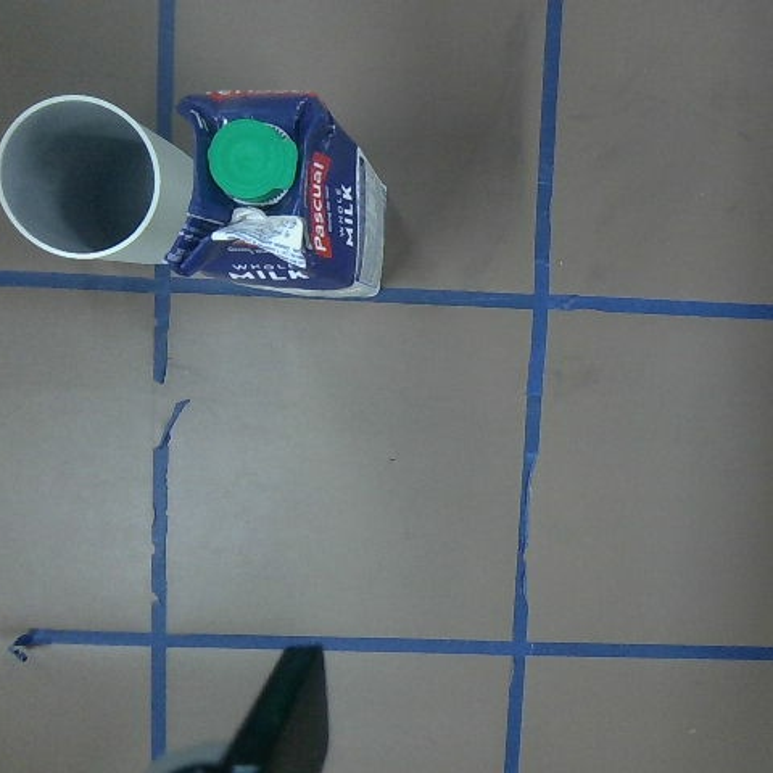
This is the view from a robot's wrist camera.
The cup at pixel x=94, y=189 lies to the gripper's left.
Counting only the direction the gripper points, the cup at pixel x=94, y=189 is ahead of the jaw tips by three hundred twenty-nine millimetres.
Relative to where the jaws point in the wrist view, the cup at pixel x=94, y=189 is one hundred forty-seven millimetres up.
